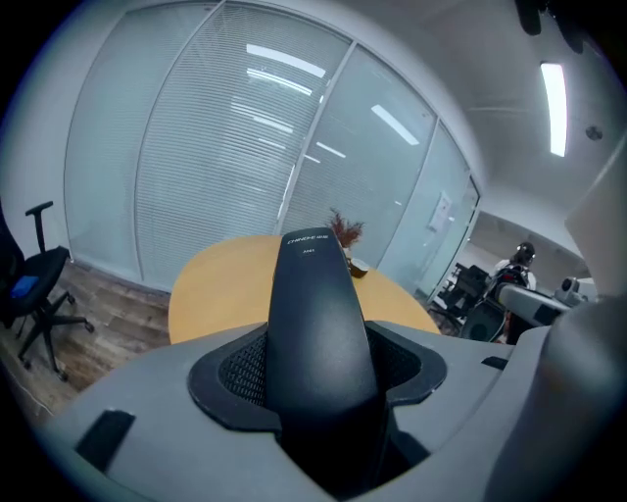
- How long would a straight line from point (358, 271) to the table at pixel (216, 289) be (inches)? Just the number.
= 22.4
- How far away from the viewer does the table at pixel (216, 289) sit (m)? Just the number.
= 0.321
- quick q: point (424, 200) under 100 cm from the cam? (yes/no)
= No
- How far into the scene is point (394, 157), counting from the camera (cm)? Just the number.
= 99.6
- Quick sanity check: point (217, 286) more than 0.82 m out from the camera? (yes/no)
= No
